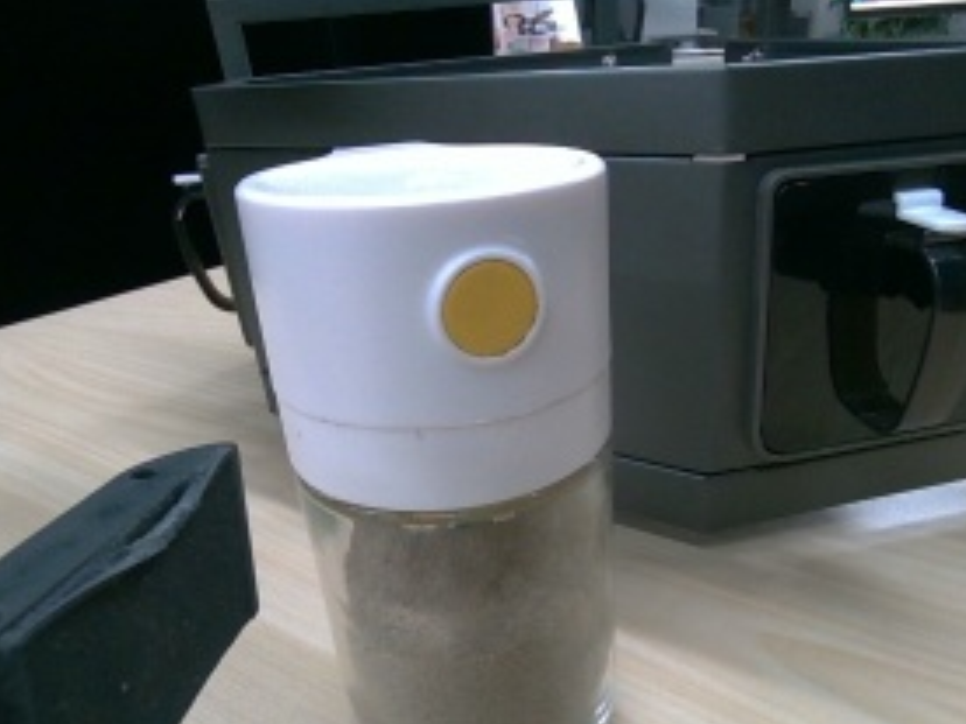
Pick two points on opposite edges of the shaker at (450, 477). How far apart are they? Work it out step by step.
True span ≈ 5.2 cm
Opposite edges: (299, 479), (607, 475)
Span in the image = √((607 − 299)² + (479 − 475)²) = 308 px
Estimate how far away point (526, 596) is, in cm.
13.0
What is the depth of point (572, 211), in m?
0.11
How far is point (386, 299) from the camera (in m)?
0.10
